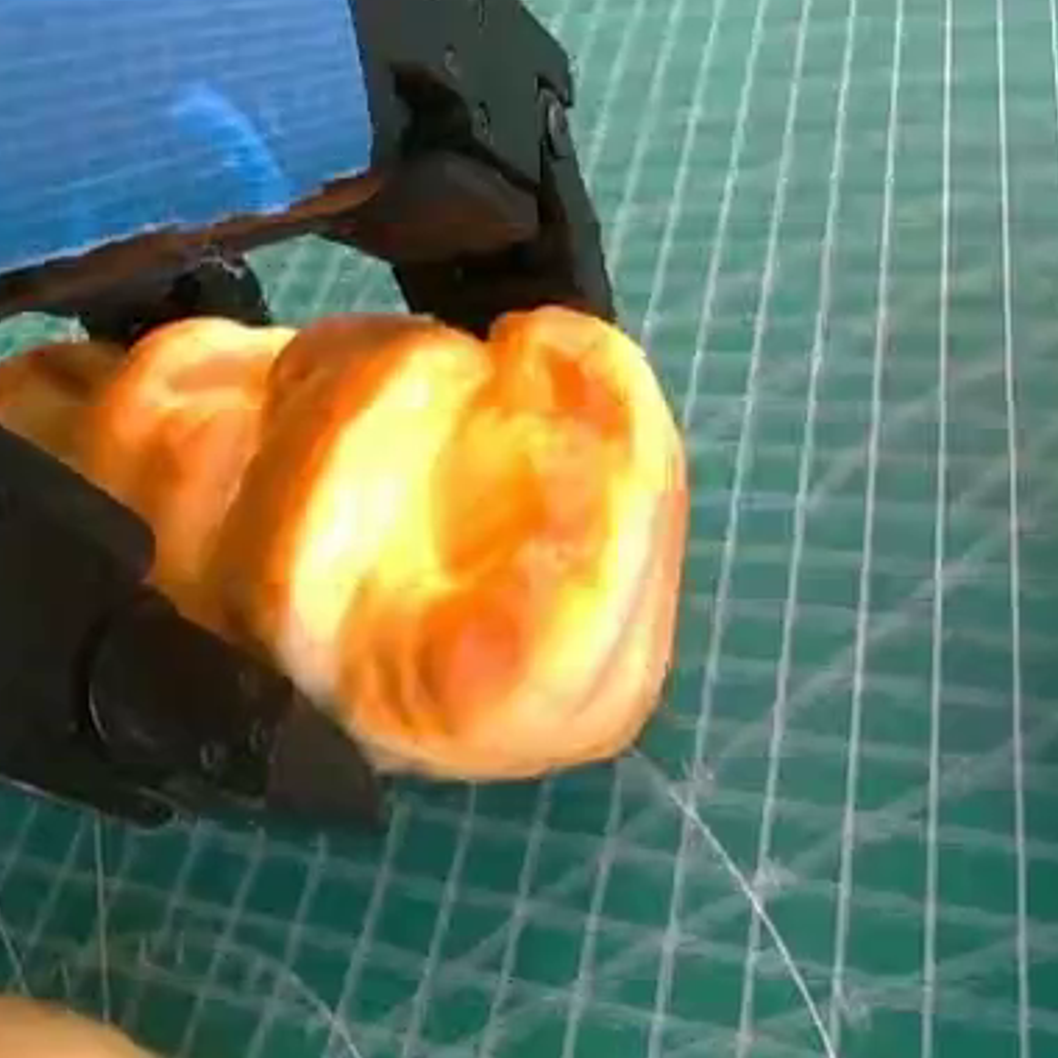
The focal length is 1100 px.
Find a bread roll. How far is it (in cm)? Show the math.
Position in the image: (416, 510)
Edge pixels: (363, 317), (380, 765)
Apparent span = sqrt((380 - 363)**2 + (765 - 317)**2) = 448 px
True span ~ 5.1 cm
Distance = focal length * true span / apparent span = 1100 * 5.1 / 448 = 12.5 cm
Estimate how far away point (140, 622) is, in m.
0.094
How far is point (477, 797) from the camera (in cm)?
15.5
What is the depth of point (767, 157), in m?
0.222
